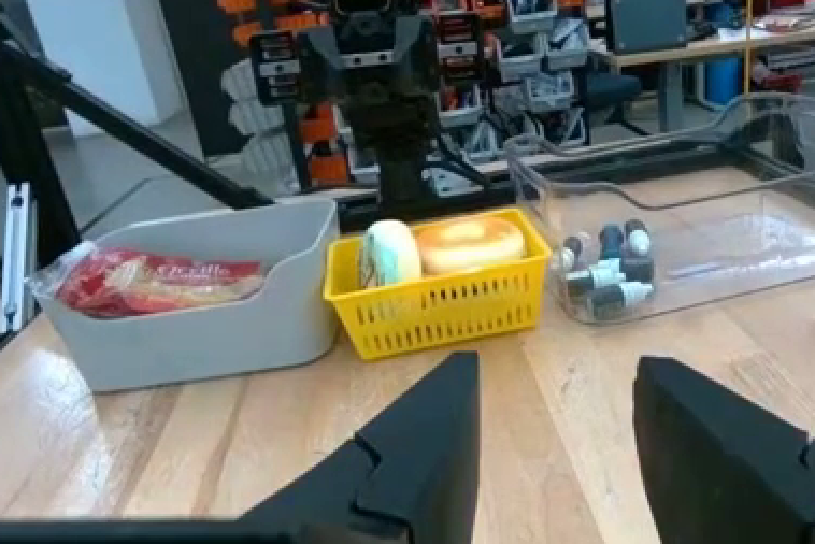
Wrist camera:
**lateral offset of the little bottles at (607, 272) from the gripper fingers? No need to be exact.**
Maybe 3 in right.

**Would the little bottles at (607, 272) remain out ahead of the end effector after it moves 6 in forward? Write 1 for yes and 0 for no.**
1

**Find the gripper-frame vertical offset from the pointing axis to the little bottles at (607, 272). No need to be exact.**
Shift 5 in down.

